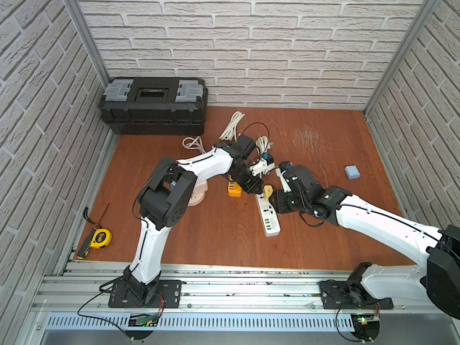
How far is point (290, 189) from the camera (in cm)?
67.5
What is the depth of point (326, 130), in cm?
116.7
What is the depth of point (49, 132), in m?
0.787
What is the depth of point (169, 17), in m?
0.931
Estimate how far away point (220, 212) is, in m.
0.922
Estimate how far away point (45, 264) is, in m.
0.788
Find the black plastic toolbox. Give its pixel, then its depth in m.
(128, 105), 1.005 m
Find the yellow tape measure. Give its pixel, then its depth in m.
(98, 238), 0.836 m
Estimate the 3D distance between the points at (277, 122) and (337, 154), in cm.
28.8
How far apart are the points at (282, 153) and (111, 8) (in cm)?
83.3
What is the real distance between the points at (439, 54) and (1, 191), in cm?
131.1
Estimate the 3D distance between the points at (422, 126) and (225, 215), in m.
0.760
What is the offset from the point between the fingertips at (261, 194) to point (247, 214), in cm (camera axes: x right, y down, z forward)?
-4.9, 6.9, -0.9
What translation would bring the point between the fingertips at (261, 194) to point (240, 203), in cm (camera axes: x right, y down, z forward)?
-7.5, 3.8, 1.7
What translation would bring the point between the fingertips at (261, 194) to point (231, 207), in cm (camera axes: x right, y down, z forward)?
-10.9, 4.8, 0.5
